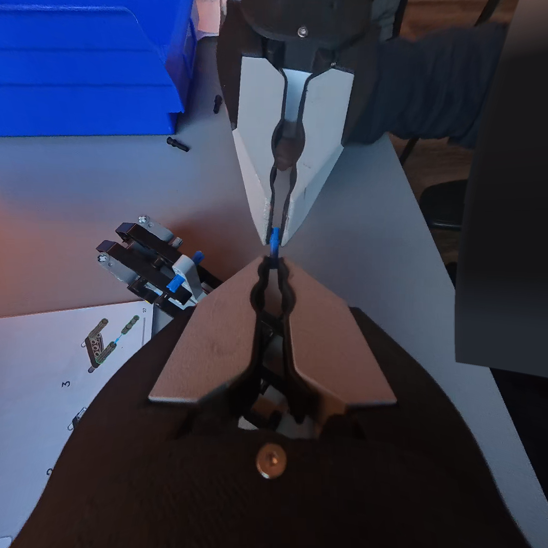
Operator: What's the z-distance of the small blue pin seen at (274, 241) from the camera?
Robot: approximately 15 centimeters
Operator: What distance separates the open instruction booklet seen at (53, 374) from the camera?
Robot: approximately 17 centimeters
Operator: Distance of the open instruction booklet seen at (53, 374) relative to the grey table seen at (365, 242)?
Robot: approximately 26 centimeters
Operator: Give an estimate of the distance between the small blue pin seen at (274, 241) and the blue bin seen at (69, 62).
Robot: approximately 23 centimeters
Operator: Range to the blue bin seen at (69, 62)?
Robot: approximately 21 centimeters
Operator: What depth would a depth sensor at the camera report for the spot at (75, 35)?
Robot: approximately 20 centimeters
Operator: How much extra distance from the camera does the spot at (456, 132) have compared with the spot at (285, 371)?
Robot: approximately 24 centimeters
